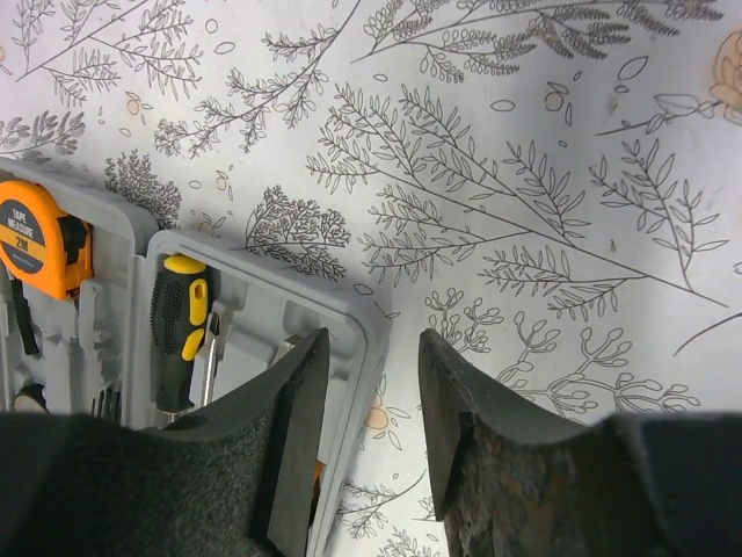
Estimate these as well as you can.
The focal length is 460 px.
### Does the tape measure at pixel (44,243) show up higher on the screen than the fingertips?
yes

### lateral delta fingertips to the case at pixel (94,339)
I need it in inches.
left: 6.2 inches

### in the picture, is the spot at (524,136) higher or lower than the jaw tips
higher

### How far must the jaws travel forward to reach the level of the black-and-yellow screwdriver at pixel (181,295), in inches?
1.8 inches

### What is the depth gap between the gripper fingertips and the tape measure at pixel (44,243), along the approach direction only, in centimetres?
8.5 centimetres

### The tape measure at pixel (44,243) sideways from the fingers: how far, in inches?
left: 6.8 inches

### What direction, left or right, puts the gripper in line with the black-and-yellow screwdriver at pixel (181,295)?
left

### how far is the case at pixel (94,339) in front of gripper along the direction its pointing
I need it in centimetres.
5.5 centimetres

